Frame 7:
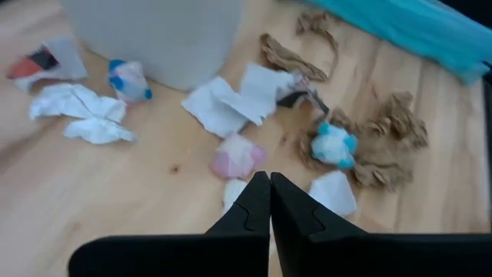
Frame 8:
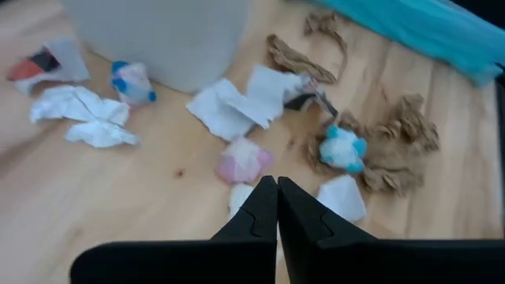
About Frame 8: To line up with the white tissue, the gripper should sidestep left.
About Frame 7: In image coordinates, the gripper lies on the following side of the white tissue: right.
